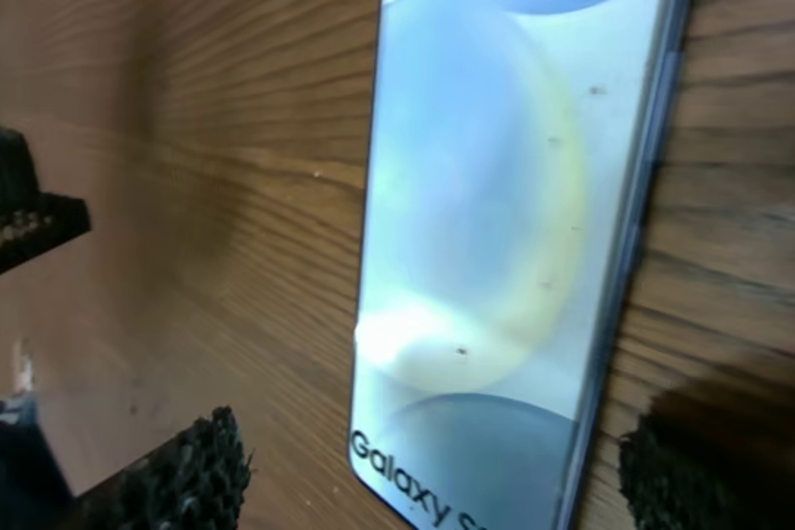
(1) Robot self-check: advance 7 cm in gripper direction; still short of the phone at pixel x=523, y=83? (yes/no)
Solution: No.
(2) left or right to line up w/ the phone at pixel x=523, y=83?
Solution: Right.
